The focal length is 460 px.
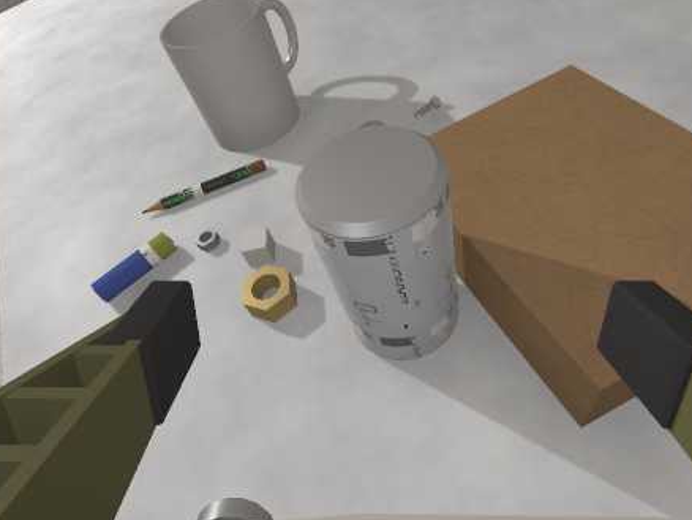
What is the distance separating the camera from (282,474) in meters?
0.249

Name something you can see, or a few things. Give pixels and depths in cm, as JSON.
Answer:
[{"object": "pen", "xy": [209, 187], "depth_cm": 39.4}, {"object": "box", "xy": [609, 214], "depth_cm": 23.6}, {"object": "bolt", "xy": [428, 106], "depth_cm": 39.2}, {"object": "can", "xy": [384, 236], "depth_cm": 17.7}, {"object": "block", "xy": [258, 247], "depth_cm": 32.4}, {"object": "nut", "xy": [266, 283], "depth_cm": 31.8}]

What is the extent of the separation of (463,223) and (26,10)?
0.999 metres

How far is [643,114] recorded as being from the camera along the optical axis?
0.270 metres

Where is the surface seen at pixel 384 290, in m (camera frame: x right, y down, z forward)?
(0.017, 0.013, 0.207)

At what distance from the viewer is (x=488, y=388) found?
9.89 inches

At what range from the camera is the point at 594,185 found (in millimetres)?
248

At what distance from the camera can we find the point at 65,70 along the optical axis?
63.4cm

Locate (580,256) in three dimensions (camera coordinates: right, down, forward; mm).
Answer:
(113, -2, 226)

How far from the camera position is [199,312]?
0.326 metres

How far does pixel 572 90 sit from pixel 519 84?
10.5 cm

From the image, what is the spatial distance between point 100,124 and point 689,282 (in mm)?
560

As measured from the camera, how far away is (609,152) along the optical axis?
0.259m

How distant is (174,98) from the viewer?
1.688ft
